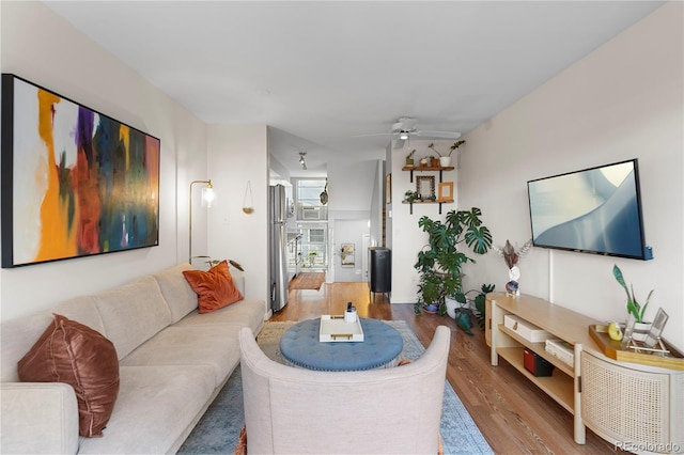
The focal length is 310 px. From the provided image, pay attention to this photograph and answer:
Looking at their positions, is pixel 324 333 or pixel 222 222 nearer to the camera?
pixel 324 333

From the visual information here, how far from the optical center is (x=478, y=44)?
2295 millimetres

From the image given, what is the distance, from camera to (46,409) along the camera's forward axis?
1206mm

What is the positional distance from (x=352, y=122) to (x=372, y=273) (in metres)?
2.56

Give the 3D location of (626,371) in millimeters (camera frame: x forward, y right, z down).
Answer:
(1665, 1517, 765)

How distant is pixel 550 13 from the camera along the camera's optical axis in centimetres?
196

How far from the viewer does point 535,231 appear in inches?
118

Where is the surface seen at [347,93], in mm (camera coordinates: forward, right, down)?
(3162, 59, -1356)

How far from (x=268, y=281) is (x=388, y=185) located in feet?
8.70

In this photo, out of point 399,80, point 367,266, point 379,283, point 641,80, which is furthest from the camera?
point 367,266

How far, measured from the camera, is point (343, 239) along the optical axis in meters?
8.07

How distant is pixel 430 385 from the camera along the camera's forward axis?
1002mm

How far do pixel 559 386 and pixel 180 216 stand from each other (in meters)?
3.84

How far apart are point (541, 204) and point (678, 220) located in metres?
1.09

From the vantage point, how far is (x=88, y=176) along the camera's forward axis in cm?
212

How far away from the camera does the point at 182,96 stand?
3277 millimetres

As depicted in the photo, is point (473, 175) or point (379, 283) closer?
point (473, 175)

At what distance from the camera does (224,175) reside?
4242mm

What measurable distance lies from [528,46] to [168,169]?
3449mm

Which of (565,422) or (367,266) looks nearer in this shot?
(565,422)

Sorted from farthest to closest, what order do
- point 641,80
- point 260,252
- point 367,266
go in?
point 367,266 > point 260,252 > point 641,80

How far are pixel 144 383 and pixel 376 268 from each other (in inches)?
156

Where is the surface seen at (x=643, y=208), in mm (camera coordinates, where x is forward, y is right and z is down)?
(2021, 1952, -121)
